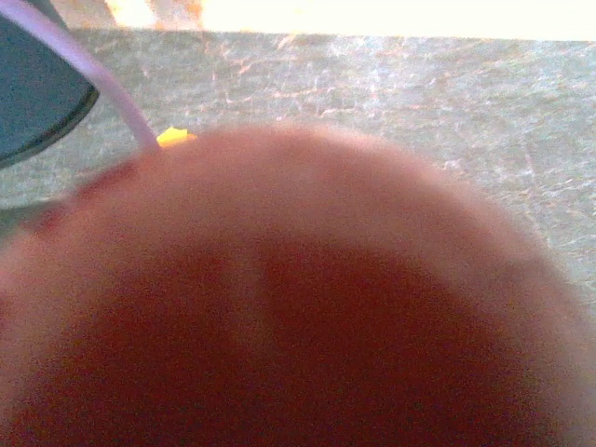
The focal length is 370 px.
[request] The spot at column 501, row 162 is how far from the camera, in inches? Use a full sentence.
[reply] The photo places the spot at column 501, row 162 at a depth of 13.2 in.
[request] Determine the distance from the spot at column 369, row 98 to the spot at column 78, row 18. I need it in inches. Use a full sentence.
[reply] Going straight from the spot at column 369, row 98 to the spot at column 78, row 18 covers 19.6 in.
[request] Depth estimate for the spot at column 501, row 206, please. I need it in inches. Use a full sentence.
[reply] The distance from the camera to the spot at column 501, row 206 is 12.2 in.
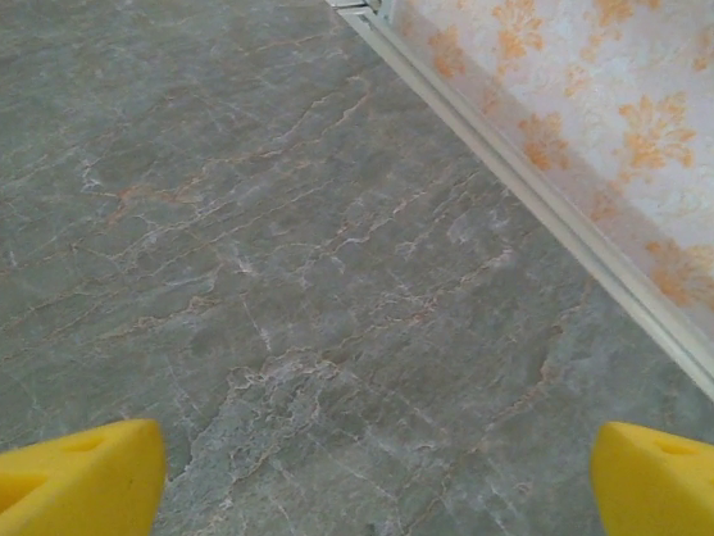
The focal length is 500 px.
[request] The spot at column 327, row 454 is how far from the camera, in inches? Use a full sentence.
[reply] The photo places the spot at column 327, row 454 at a depth of 7.8 in.
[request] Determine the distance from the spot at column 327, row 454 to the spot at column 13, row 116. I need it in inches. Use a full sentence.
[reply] Going straight from the spot at column 327, row 454 to the spot at column 13, row 116 covers 10.7 in.
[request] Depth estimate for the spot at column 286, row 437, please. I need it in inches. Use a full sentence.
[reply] The distance from the camera to the spot at column 286, row 437 is 7.9 in.
